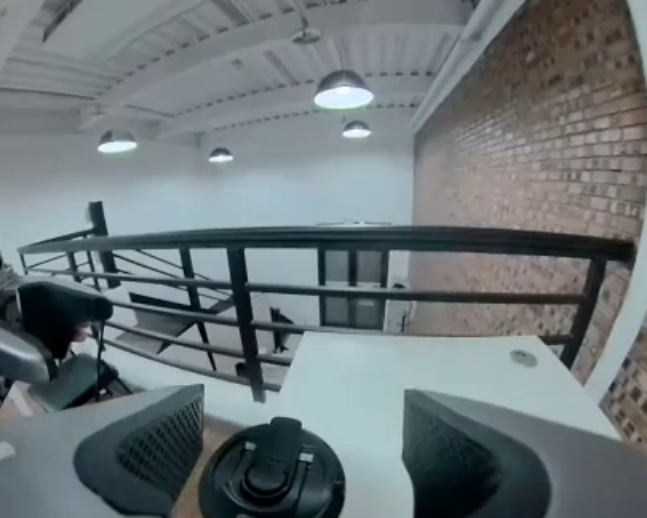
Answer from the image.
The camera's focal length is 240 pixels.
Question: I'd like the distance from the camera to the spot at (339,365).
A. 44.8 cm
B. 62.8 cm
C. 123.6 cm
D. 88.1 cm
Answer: A. 44.8 cm

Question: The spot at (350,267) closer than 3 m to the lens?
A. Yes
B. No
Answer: B. No

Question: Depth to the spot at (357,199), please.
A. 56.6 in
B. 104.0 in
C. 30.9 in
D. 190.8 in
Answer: D. 190.8 in

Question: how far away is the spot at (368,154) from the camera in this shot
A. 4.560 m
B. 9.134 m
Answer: A. 4.560 m

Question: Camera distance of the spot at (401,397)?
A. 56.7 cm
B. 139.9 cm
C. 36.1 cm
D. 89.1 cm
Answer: C. 36.1 cm

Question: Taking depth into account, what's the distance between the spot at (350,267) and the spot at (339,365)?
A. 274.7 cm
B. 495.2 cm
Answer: B. 495.2 cm

